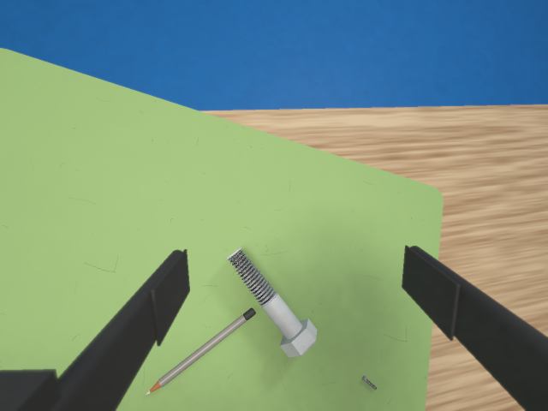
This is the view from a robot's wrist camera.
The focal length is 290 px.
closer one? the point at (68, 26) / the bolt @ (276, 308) That's the bolt @ (276, 308).
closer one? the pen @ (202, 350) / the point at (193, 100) That's the pen @ (202, 350).
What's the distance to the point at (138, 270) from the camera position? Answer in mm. Somewhere near 272 mm.
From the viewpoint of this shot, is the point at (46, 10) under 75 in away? yep
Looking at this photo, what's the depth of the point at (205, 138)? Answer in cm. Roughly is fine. Looks like 31 cm.
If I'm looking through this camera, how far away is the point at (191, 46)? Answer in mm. It's roughly 1264 mm from the lens.
